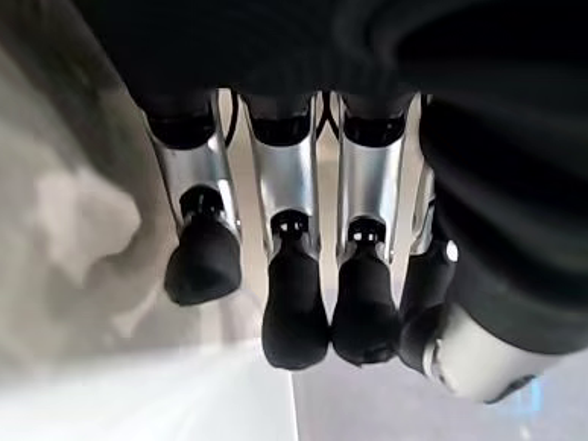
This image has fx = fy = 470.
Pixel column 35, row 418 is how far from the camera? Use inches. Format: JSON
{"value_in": 4.0}

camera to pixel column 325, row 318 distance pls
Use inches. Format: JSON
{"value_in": 5.4}

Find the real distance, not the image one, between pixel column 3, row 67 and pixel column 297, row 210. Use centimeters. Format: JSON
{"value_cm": 7.8}

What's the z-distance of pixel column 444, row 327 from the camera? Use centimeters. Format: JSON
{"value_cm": 10.0}

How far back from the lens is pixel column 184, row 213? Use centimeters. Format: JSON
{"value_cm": 14.0}

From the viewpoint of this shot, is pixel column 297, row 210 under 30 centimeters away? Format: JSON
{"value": true}

